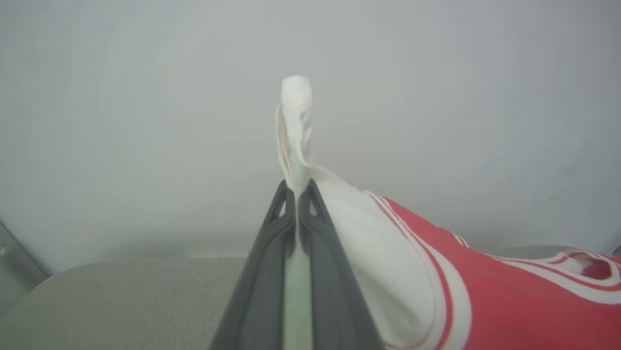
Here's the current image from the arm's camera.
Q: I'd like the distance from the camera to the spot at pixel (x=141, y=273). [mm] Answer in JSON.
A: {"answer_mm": 371}
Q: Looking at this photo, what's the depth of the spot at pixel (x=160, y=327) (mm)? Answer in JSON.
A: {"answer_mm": 300}
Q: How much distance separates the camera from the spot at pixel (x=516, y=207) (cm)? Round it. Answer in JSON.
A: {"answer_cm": 57}
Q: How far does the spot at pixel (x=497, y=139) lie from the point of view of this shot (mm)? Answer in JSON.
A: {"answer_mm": 477}
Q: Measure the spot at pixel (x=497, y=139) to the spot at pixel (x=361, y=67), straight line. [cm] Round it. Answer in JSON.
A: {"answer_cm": 33}
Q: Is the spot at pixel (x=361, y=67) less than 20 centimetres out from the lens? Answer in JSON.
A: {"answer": false}
